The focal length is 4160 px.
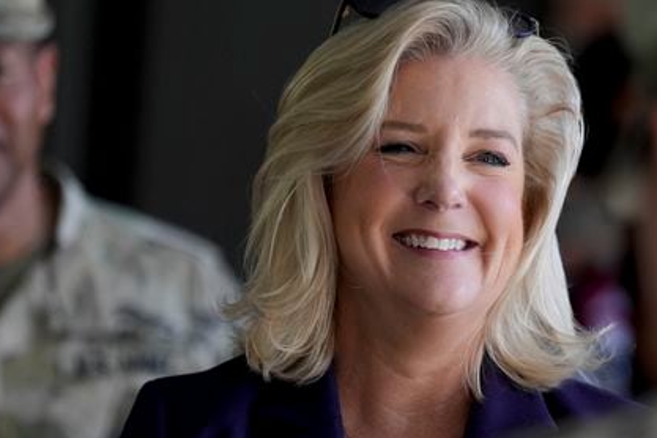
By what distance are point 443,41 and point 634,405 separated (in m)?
0.49

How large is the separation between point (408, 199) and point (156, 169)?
4.57m

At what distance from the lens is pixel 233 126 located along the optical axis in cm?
938

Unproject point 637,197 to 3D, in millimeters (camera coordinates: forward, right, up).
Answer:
(2876, 214, 15)

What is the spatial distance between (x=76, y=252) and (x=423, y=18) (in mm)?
2247

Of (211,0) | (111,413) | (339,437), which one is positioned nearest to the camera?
(339,437)

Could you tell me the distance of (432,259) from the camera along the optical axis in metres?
4.80

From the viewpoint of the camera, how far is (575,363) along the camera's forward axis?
499 centimetres

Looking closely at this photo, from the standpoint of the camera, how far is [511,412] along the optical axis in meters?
4.80

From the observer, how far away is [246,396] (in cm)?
481

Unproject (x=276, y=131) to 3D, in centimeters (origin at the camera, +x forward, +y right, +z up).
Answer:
(509, -6, 11)

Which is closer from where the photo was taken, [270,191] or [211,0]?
[270,191]

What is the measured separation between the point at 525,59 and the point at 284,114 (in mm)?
308

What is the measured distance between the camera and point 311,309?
4.95 metres

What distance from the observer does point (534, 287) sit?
502 cm

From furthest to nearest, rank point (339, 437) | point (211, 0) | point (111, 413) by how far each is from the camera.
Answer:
point (211, 0) > point (111, 413) > point (339, 437)

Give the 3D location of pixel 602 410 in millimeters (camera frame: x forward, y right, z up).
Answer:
(4902, 324, -226)

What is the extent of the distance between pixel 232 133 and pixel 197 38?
23 centimetres

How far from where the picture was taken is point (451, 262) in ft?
15.8

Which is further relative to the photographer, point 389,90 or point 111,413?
point 111,413

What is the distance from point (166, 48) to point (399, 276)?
14.9 ft

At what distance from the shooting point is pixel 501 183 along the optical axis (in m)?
4.87

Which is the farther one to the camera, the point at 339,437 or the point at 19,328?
the point at 19,328
